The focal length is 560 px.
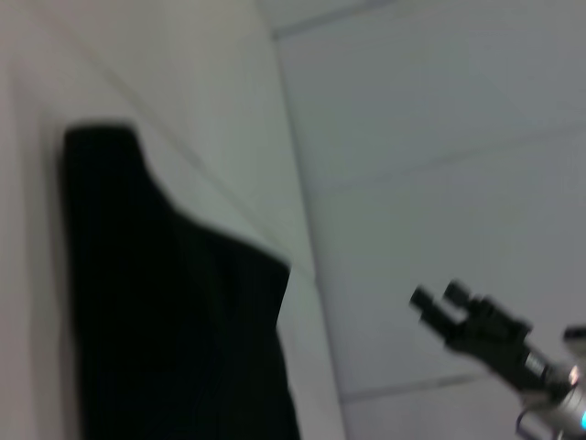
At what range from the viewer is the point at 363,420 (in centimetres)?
87.2

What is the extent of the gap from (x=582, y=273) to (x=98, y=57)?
0.75m

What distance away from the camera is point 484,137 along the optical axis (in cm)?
96.0

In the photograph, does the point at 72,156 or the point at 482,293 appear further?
the point at 482,293

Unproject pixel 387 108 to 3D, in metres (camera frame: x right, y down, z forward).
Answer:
(0.189, -0.215, 1.043)

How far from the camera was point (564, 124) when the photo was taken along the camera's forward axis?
0.93 m

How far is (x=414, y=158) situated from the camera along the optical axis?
0.99 meters

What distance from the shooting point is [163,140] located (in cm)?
48.6

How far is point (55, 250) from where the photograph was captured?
302 millimetres

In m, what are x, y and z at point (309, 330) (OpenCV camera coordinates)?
(0.033, 0.159, 0.830)

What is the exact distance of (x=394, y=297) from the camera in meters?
0.92

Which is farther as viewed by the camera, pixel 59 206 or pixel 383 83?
pixel 383 83

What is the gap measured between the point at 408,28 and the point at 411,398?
0.69 m

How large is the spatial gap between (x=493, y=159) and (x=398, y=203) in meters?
0.17

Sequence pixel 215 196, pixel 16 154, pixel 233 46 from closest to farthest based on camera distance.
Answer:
1. pixel 16 154
2. pixel 215 196
3. pixel 233 46

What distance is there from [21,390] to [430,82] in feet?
3.06

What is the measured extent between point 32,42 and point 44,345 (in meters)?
0.18

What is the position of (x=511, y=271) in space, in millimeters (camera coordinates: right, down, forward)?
(349, 75, 872)

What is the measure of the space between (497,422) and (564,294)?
0.21 m

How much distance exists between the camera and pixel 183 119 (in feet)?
1.80

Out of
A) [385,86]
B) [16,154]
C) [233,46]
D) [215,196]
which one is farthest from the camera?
[385,86]

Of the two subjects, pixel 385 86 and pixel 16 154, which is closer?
pixel 16 154

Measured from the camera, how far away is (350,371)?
0.90 m
